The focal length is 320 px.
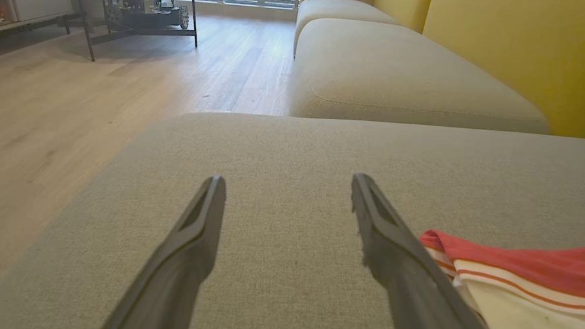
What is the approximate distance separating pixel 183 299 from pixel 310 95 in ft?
2.228

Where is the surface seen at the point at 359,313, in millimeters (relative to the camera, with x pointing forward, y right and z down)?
(231, 46, 102)

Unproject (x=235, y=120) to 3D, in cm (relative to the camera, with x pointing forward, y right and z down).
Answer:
(48.3, -8.7, -6.7)

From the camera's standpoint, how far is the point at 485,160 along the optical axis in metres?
0.399

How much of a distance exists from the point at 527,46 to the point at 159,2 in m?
2.574

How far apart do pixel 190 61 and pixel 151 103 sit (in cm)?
60.7

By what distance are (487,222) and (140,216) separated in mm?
324

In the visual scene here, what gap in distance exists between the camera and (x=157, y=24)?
2.376 meters

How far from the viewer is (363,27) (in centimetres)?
128.7

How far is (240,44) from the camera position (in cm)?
223.8

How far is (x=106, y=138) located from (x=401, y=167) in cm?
107.2

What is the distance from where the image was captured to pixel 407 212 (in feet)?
1.025

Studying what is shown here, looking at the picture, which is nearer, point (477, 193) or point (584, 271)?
point (584, 271)

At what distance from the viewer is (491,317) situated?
0.210 meters

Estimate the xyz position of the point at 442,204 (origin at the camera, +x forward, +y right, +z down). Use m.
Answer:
(0.323, 0.147, 0.039)

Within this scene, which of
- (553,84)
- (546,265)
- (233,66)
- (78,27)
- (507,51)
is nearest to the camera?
(546,265)

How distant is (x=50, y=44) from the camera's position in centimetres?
195.9

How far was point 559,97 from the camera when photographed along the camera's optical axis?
0.703 metres

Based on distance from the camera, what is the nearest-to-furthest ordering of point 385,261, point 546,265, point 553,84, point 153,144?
point 385,261 → point 546,265 → point 153,144 → point 553,84

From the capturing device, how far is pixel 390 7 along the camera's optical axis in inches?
77.25

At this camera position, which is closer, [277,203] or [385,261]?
[385,261]

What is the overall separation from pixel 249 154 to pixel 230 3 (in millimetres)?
3470

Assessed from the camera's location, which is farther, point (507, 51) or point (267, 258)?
point (507, 51)
